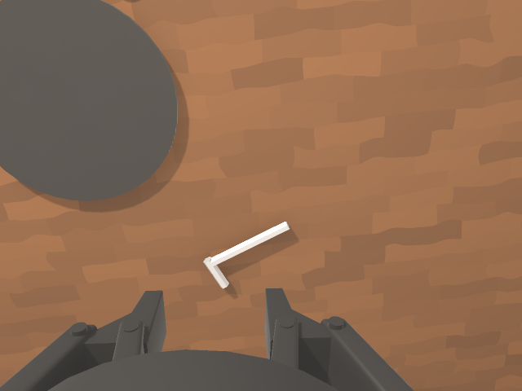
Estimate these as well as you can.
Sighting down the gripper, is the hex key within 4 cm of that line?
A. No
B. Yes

B

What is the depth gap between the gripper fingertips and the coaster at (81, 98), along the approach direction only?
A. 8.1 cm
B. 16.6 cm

A

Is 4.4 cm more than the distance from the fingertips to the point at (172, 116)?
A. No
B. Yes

A

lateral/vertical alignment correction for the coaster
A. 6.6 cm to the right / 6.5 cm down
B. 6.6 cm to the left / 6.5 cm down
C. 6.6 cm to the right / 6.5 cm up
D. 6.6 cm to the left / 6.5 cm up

D

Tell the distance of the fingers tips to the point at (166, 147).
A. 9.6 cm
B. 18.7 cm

A

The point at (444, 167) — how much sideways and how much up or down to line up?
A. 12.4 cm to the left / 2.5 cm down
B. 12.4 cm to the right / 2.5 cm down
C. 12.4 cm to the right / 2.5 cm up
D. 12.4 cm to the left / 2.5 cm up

C

